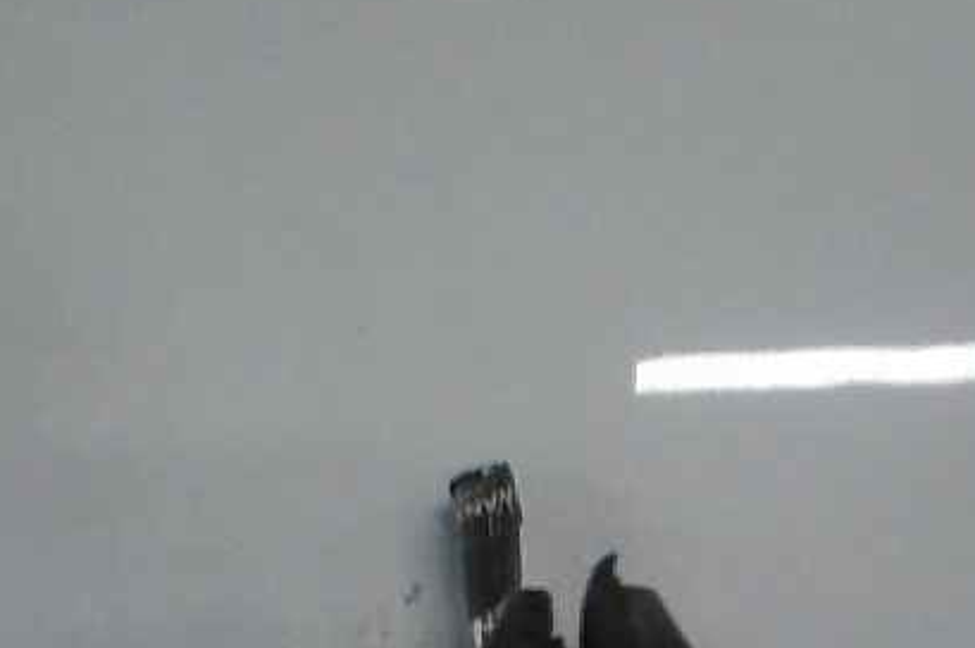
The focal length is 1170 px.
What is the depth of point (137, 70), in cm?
38.8
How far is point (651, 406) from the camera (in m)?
0.388
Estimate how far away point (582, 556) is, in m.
0.388
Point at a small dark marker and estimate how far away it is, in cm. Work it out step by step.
Pixel: (487, 546)
Opposite edges: (461, 562), (520, 553)
Size in pixels = sqrt((520 - 461)**2 + (562 - 553)**2) = 60 px
Real size ~ 1.8 cm
Depth = focal length * real size / size in pixels = 1170 * 1.8 / 60 = 35.1 cm
